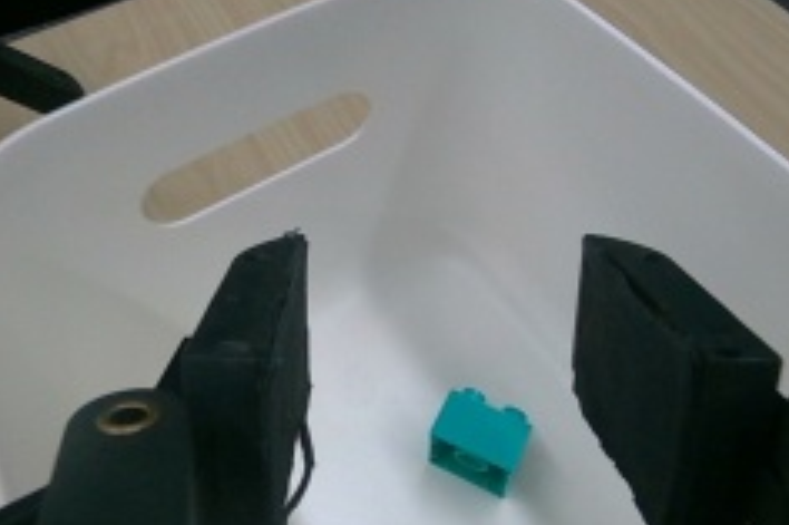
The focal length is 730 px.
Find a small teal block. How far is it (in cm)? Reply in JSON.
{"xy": [476, 433], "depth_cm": 25.7}
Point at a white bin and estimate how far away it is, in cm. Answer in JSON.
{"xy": [536, 138], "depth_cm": 24.8}
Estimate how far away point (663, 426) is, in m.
0.076
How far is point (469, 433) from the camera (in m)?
0.257
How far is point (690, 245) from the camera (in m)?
0.211
